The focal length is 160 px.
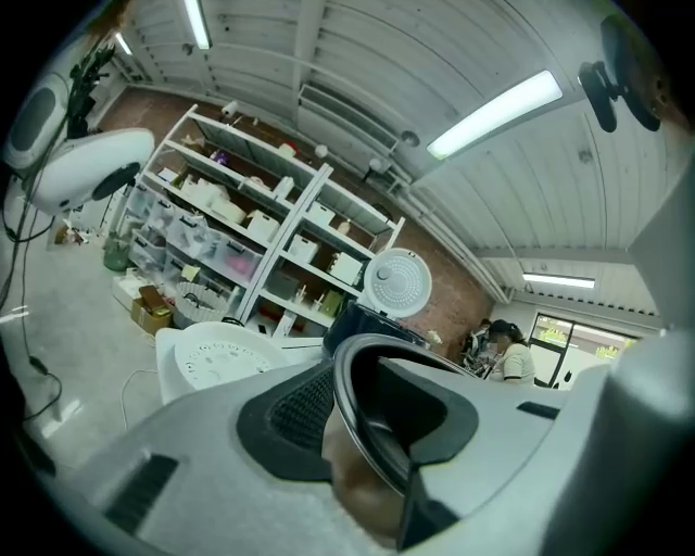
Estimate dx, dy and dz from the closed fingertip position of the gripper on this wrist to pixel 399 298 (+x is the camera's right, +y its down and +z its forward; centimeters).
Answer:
(16.4, 2.6, 50.1)

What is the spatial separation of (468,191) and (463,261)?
1.434m

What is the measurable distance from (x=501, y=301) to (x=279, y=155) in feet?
16.867

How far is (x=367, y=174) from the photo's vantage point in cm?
177.5

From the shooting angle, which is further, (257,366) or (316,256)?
(316,256)

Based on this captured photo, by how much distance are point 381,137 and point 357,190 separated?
82.8cm

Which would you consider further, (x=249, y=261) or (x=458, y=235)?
(x=458, y=235)

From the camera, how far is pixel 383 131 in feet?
4.624

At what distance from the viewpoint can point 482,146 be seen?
100.6 centimetres

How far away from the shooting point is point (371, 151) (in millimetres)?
1654

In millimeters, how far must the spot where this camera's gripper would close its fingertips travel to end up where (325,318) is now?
1662

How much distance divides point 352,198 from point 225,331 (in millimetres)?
1607

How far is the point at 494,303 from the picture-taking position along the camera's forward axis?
138.24 inches

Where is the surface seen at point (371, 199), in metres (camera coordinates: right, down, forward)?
(0.267, -1.162, 2.292)

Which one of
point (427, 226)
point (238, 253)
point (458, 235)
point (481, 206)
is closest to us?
point (238, 253)

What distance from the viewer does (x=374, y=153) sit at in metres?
1.677

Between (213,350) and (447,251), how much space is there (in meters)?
3.321

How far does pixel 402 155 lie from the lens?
1832 mm

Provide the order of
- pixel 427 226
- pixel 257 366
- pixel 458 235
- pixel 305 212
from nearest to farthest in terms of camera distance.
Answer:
pixel 257 366, pixel 305 212, pixel 427 226, pixel 458 235

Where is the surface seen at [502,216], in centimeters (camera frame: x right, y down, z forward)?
(205.7, -84.6, 173.9)

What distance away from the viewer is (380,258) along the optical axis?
24.29 inches

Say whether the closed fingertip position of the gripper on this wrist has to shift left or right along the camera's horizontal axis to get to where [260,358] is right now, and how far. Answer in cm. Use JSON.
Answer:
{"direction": "left", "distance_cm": 21.5}

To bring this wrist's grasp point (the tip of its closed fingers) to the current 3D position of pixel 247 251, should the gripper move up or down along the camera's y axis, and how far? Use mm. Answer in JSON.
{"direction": "up", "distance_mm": 278}

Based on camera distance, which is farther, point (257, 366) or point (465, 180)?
point (465, 180)

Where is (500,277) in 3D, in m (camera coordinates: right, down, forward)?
(3.436, 0.001, 3.112)

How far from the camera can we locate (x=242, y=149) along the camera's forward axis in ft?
4.711

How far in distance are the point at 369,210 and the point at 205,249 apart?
1.613m
